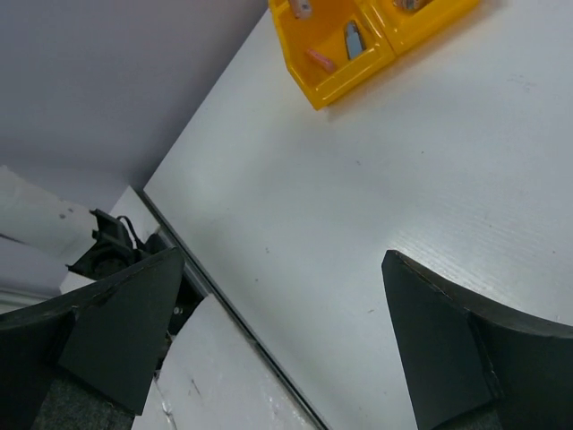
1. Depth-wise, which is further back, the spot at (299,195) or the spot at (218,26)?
the spot at (218,26)
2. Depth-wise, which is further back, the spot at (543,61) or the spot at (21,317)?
the spot at (543,61)
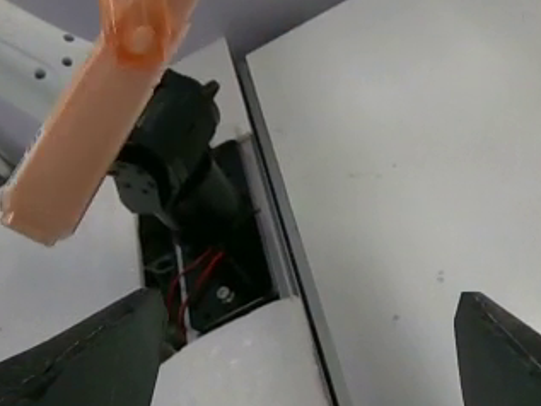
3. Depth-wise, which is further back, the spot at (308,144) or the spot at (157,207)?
the spot at (308,144)
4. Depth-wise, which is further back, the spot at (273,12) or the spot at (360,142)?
the spot at (273,12)
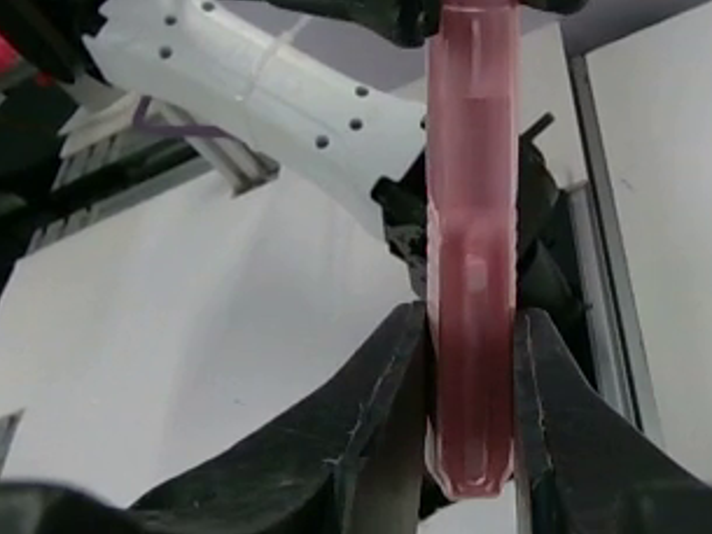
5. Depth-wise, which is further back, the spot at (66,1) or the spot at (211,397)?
the spot at (211,397)
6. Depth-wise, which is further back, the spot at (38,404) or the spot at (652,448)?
the spot at (38,404)
